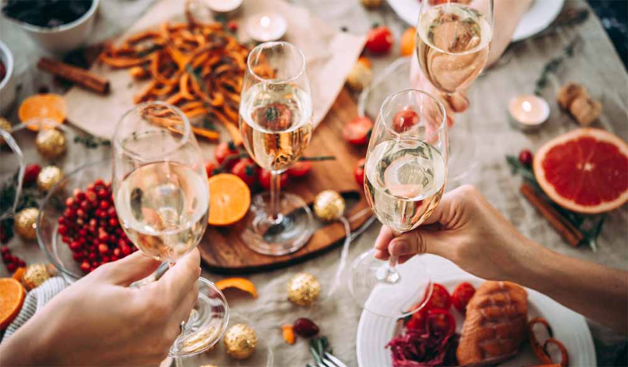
Depth-wise, the orange slice at x=227, y=199 or the tall champagne flute at x=167, y=205: which comes first?
tall champagne flute
Could you estimate how far the wooden serving platter is from the camera? I need it in mm.
853
Say the depth of the tea light candle at x=266, y=26. I need it in mm.
956
Looking from the camera, how much further away is the cinnamon stick at x=75, y=75 than the spot at pixel x=433, y=230? I need it in mm.
199
The tea light candle at x=266, y=26 is how far from the tall champagne flute at x=167, y=205? I need it in mm.
376
Say the depth of the spot at pixel x=578, y=22. I need it in mm.
979
Please tell me the depth of the spot at pixel x=510, y=104 as seen from the camera. I need it in mm.
917
the camera and the spot at pixel x=213, y=92 more than 600 mm apart?
yes
